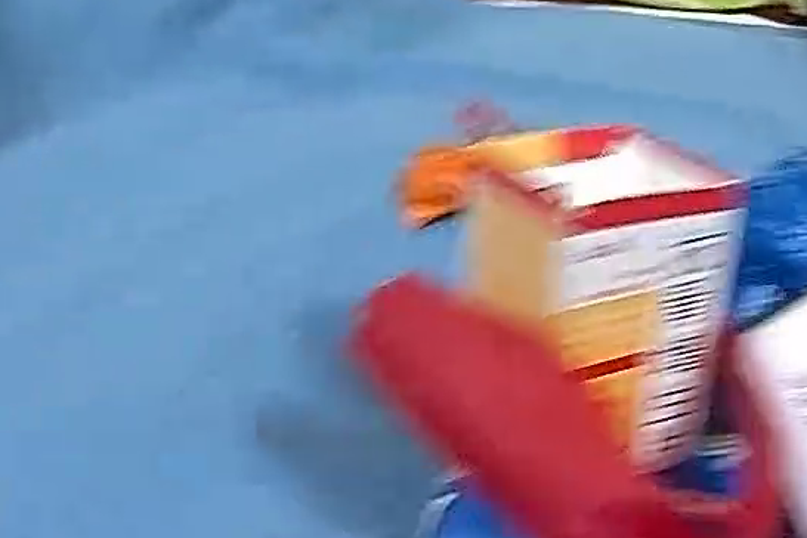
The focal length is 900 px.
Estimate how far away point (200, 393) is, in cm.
28.3
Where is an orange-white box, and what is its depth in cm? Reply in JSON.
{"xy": [608, 246], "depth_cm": 19.9}
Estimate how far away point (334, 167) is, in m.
0.412
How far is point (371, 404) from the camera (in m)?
0.289
